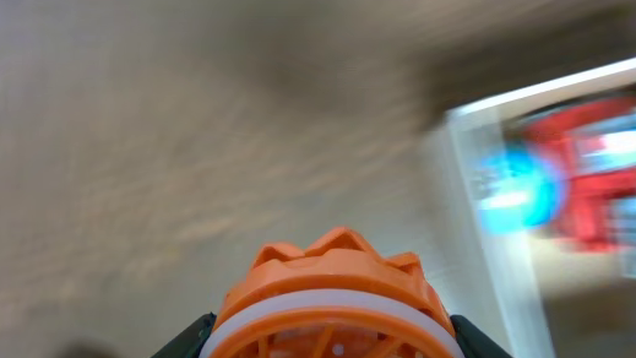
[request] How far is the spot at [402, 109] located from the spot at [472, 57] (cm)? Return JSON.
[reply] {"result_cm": 7}
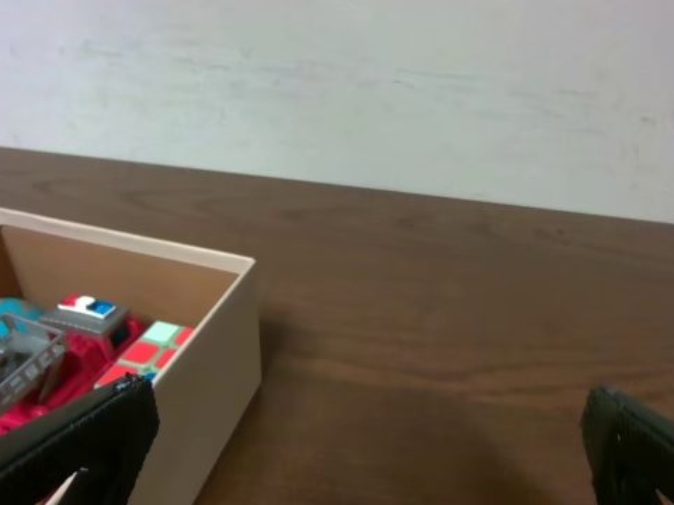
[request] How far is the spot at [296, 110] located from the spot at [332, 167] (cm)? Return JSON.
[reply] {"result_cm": 8}
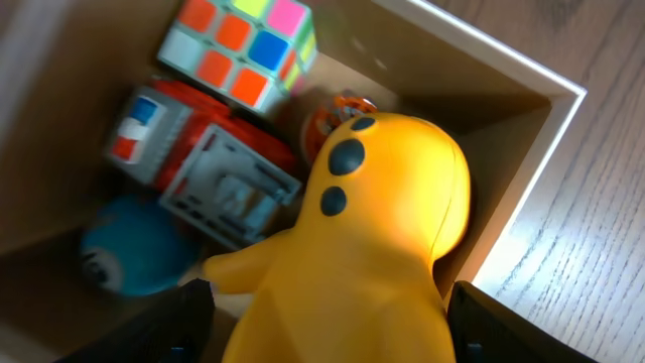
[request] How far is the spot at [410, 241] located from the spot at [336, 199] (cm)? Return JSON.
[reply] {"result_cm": 3}
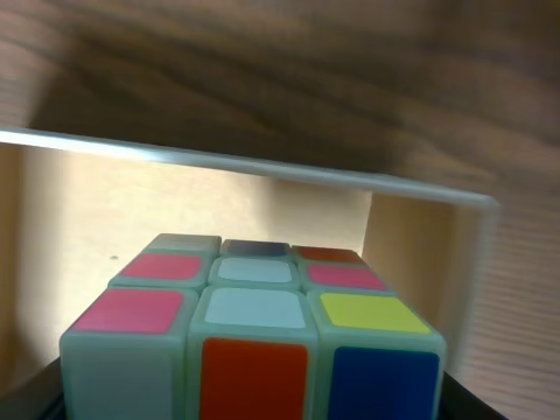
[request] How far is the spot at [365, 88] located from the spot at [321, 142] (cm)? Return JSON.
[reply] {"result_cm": 3}
